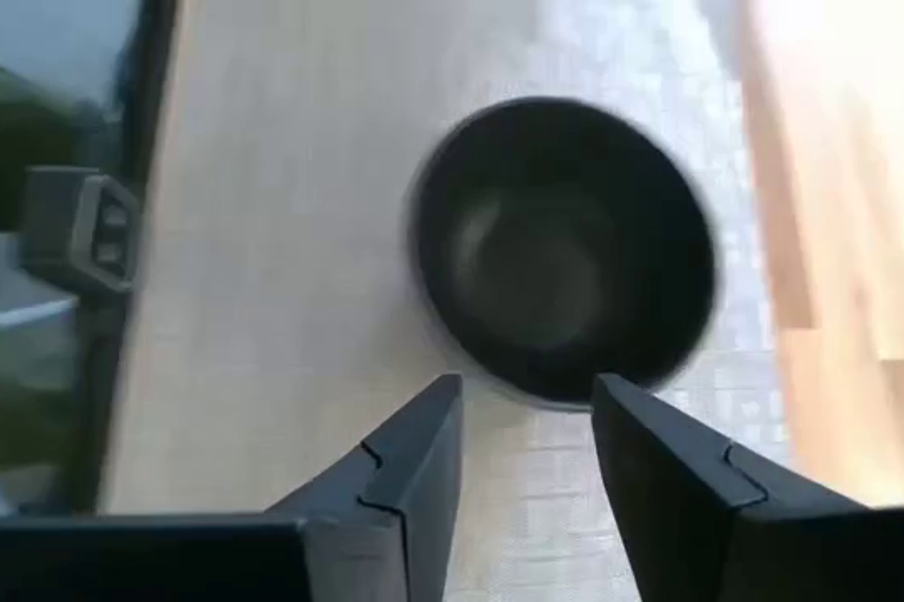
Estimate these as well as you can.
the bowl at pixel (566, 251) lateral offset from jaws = 3 centimeters to the right.
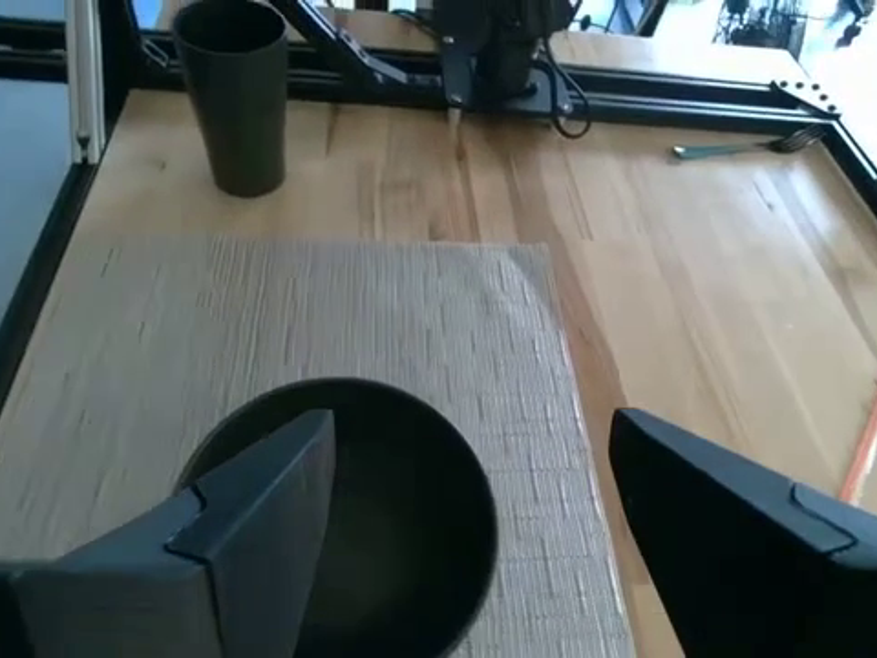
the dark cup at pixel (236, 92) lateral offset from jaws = 14 centimeters to the left.
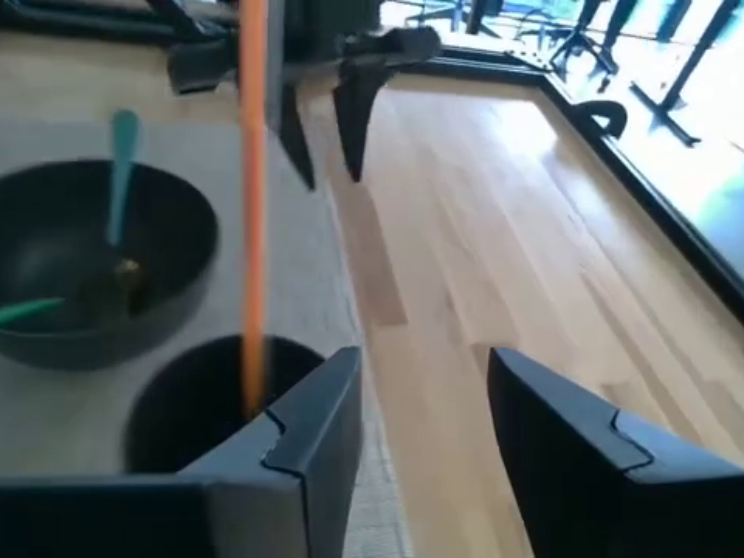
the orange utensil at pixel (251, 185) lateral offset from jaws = 5 centimeters to the left.
